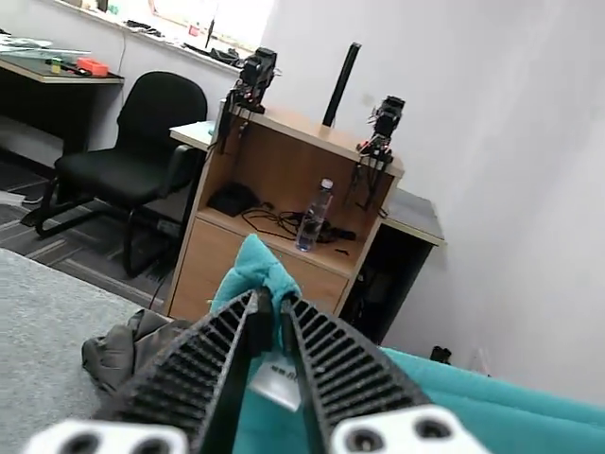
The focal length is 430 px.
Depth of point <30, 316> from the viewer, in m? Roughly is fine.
0.6
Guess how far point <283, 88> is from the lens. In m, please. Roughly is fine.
1.6
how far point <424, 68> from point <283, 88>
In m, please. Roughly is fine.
0.5
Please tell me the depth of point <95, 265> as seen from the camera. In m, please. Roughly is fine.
1.8
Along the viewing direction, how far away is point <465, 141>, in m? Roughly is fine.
1.4
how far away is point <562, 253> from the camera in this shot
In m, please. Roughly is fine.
1.1
